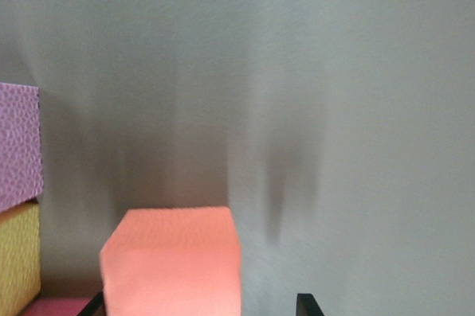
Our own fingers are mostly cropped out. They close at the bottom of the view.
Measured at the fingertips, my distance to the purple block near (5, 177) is 0.120 m.
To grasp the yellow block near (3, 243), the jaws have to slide left.
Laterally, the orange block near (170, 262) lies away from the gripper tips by 0.012 m left.
